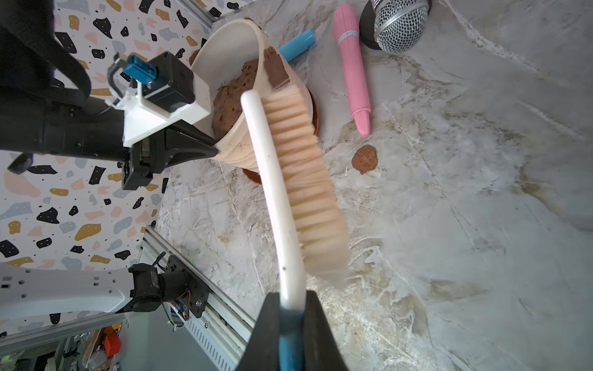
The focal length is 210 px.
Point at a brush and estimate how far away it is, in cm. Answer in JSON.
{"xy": [309, 229], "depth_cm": 9.1}
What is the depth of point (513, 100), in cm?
25.3
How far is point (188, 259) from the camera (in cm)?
57.2
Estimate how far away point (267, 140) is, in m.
0.09
